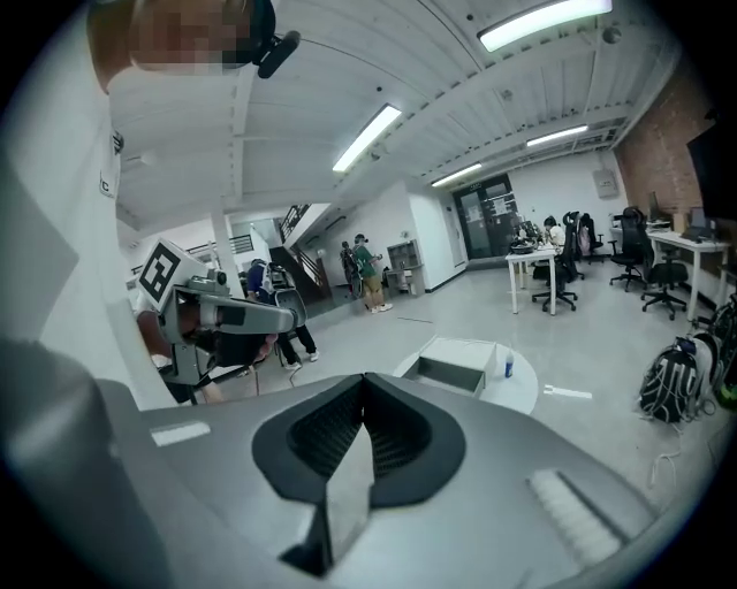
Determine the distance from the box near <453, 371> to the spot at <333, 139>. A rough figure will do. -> About 277 centimeters.
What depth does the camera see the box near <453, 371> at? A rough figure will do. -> Roughly 52 centimeters from the viewpoint.
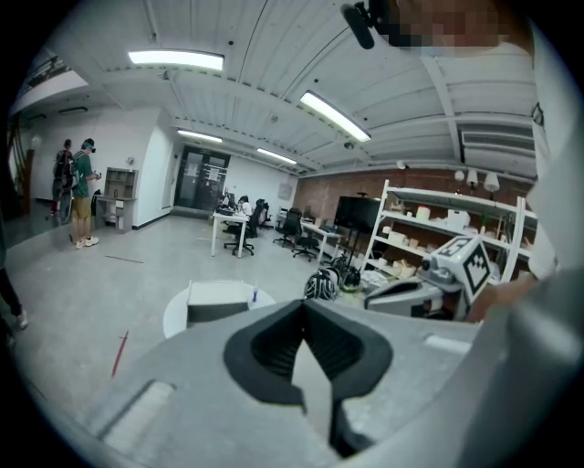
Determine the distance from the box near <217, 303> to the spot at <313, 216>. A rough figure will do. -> About 446 centimeters.
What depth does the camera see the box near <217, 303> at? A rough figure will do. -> Roughly 48 centimeters from the viewpoint.
